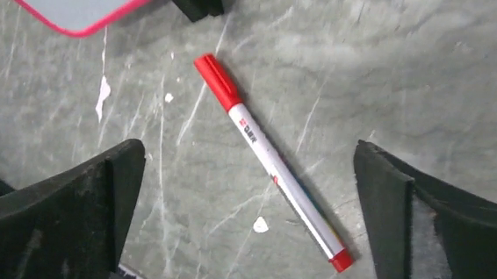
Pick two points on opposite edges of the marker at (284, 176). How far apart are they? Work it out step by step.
True size ≈ 13.7 cm
Edges: (202, 56), (346, 267)
Size in pixels = √((346 - 202)² + (267 - 56)²) = 255 px
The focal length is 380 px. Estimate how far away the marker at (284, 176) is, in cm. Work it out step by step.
Depth = focal length · true size / size in pixels = 380 · 13.7 / 255 = 20.4 cm
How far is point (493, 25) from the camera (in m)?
0.15
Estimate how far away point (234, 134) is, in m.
0.23
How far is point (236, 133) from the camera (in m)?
0.22
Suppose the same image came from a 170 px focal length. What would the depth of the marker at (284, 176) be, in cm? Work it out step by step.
Depth = focal length · true size / size in pixels = 170 · 13.7 / 255 = 9.1 cm
